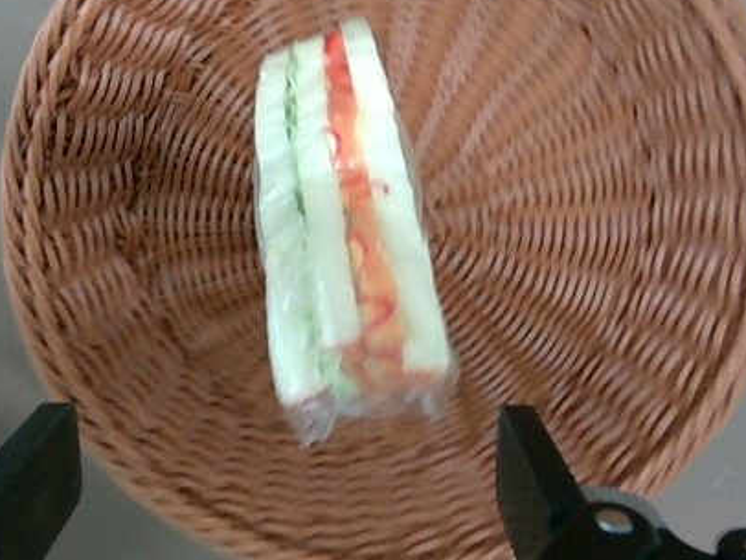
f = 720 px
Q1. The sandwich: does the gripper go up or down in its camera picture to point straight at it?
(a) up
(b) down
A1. (a)

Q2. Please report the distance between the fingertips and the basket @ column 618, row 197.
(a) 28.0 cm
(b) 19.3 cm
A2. (b)

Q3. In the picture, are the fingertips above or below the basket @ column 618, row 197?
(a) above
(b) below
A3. (b)

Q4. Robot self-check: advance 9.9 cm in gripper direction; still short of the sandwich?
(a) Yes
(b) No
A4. (b)

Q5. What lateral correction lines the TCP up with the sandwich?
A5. right by 1.3 cm

